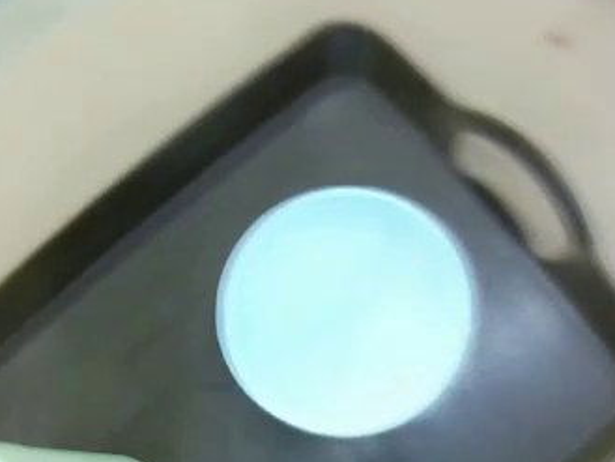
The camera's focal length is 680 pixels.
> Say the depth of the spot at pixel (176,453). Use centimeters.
approximately 34.6 cm
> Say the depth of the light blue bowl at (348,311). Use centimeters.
approximately 30.7 cm
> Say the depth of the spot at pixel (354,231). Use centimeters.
approximately 31.5 cm
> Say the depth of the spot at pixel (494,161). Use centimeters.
approximately 37.5 cm
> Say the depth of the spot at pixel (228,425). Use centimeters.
approximately 34.7 cm
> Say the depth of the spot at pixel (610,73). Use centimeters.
approximately 38.1 cm
